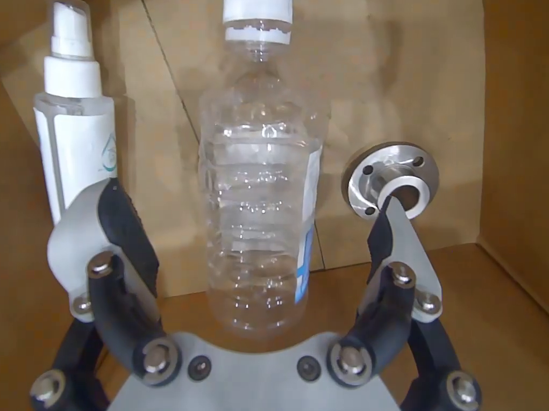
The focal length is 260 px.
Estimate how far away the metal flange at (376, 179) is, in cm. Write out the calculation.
True span ≈ 6.1 cm
Endpoints: (342, 179), (438, 181)
Span in pixels = √((438 − 342)² + (181 − 179)²) = 96 px
Distance from the camera = focal length × true span / span in pixels = 260 × 6.1 / 96 = 16.5 cm
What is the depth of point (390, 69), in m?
0.142
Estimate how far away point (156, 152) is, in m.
0.174
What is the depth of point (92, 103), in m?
0.136
